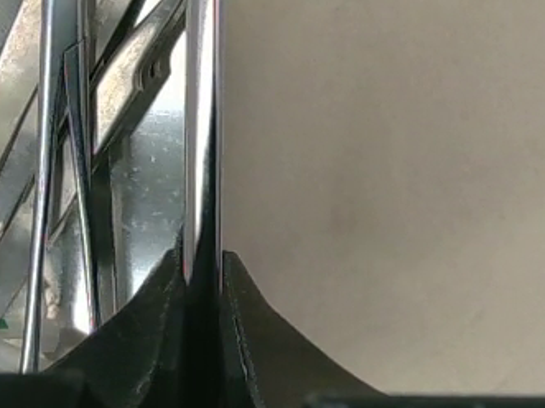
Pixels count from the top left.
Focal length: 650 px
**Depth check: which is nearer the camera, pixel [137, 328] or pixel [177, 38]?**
pixel [137, 328]

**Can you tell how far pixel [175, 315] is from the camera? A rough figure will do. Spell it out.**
ten centimetres

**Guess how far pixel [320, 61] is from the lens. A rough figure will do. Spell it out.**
fifteen centimetres

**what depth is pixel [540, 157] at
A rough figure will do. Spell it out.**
fifteen centimetres

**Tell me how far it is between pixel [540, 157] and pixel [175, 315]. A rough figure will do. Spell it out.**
ten centimetres

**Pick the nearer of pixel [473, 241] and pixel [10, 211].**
pixel [10, 211]

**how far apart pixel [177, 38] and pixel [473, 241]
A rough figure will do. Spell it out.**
nine centimetres

